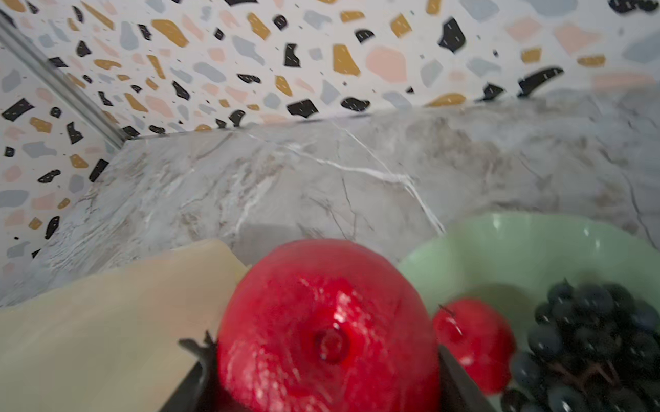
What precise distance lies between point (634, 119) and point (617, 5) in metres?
0.107

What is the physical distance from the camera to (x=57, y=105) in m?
0.715

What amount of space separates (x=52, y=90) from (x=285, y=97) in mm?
534

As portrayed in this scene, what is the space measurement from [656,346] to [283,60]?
488 millimetres

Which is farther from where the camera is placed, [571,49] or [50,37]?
[50,37]

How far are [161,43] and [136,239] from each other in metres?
0.307

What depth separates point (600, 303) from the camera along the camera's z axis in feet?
0.666

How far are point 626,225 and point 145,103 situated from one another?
782 mm

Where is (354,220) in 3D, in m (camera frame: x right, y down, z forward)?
(0.028, 0.014, 0.411)

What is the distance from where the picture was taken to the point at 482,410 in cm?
6.8

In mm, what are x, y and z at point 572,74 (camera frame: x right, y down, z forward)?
(285, -145, 394)

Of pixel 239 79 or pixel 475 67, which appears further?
pixel 239 79

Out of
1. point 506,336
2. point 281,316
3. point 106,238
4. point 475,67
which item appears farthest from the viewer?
point 106,238

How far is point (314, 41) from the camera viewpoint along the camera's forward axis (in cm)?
46.7

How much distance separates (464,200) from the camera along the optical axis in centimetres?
36.9

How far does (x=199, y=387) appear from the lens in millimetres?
71

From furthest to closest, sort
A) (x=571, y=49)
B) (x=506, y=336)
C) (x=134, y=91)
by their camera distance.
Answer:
(x=134, y=91)
(x=571, y=49)
(x=506, y=336)

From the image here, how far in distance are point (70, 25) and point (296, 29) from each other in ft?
1.441

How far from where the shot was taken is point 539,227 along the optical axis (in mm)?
262

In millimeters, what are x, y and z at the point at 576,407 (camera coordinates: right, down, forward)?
(127, 96, 190)

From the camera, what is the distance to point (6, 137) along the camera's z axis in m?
0.651

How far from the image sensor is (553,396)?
195mm

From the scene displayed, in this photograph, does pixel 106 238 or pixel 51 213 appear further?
pixel 51 213
